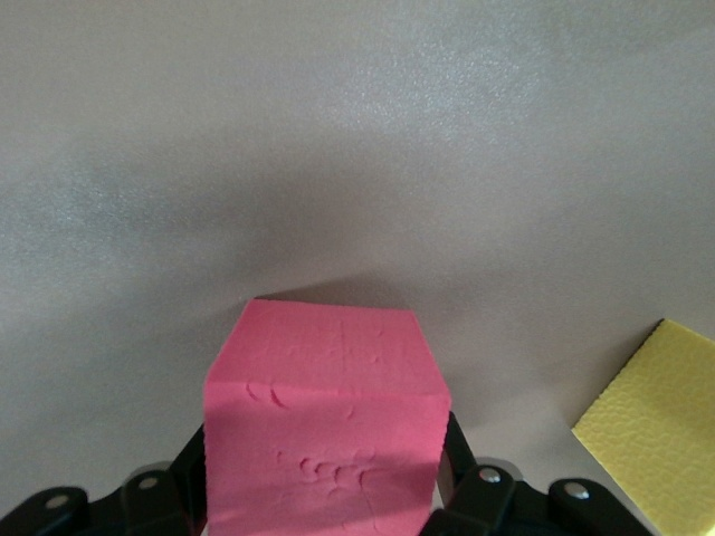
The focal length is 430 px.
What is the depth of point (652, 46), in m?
0.143
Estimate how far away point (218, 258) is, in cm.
15.6
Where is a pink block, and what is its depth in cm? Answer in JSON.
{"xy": [326, 396], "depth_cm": 10.7}
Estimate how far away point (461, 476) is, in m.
0.116
